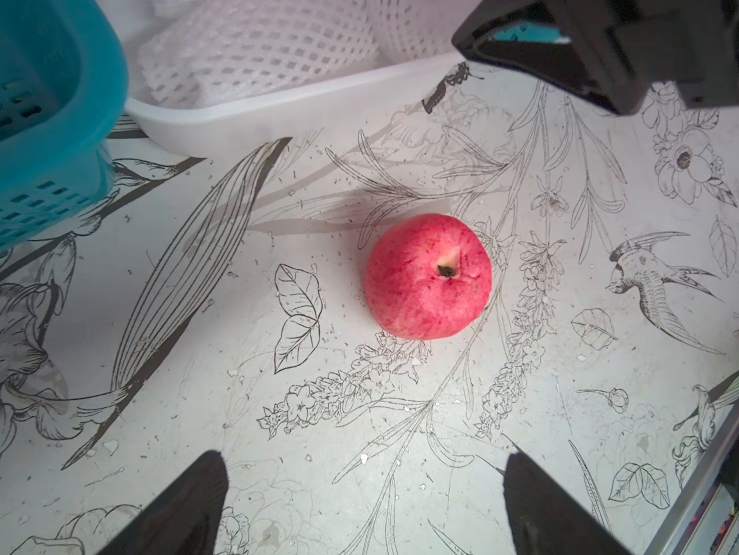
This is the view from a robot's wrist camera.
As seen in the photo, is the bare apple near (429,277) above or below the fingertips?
above
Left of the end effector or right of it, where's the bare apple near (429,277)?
right
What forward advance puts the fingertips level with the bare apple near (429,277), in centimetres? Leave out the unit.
10
